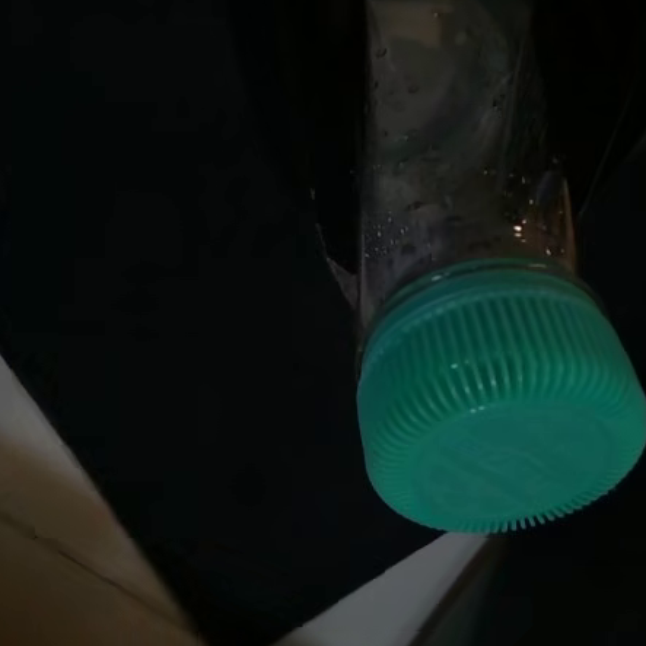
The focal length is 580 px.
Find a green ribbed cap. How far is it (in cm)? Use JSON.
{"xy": [506, 411], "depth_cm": 6.3}
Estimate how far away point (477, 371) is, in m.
0.06
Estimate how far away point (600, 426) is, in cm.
6.6
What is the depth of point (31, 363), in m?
0.54
